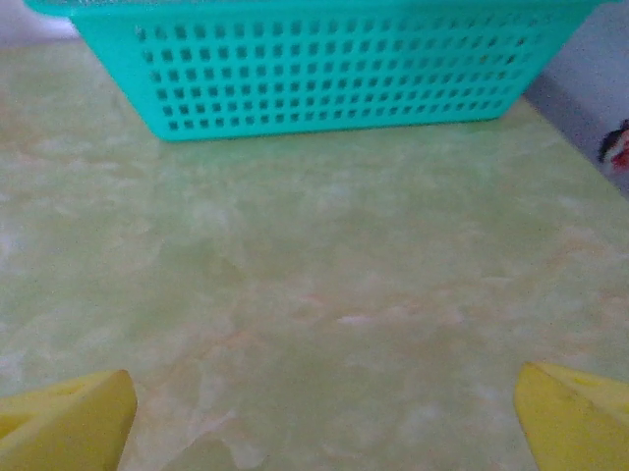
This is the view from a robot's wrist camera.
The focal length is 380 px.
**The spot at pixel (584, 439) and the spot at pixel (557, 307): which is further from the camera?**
spot at pixel (557, 307)

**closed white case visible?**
No

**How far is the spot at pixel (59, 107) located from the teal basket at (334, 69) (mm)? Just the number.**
234

